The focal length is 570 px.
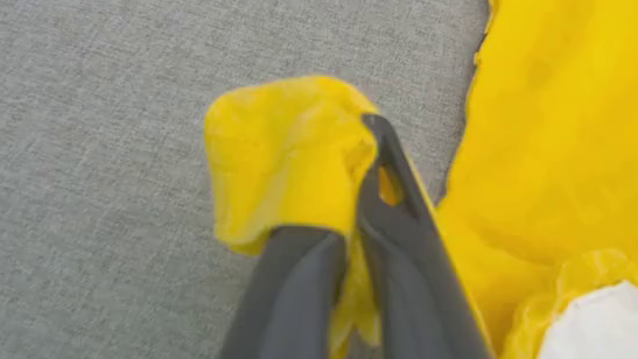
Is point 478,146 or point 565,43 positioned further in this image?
point 565,43

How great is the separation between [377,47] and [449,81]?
2.9 cm

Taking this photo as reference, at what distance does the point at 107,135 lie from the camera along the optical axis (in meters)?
0.17

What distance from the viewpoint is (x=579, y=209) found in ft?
0.57

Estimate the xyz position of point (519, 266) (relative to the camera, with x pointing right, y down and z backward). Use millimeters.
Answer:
(56, 24, -161)

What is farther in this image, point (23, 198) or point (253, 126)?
point (23, 198)

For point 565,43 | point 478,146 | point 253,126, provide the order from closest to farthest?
1. point 253,126
2. point 478,146
3. point 565,43

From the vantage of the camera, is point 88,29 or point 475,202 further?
point 88,29

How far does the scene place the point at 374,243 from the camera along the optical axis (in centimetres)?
8.2

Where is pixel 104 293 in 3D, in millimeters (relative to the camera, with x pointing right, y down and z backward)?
(-57, 29, -156)

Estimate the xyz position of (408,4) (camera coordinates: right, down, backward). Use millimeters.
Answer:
(35, -68, -213)

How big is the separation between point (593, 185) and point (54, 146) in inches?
6.54

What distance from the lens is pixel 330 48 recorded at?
198 mm

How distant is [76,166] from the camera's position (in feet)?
0.56

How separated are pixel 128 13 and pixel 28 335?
10.9cm

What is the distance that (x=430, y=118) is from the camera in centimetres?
18.9

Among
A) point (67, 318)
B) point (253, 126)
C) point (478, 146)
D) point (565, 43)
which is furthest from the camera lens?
point (565, 43)

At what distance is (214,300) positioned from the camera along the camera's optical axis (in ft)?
0.52

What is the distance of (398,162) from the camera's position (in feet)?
0.32

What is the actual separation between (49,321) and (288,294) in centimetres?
10.5

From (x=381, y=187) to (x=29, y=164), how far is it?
12.0cm

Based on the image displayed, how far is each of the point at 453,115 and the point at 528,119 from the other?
25 mm

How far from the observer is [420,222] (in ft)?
0.28
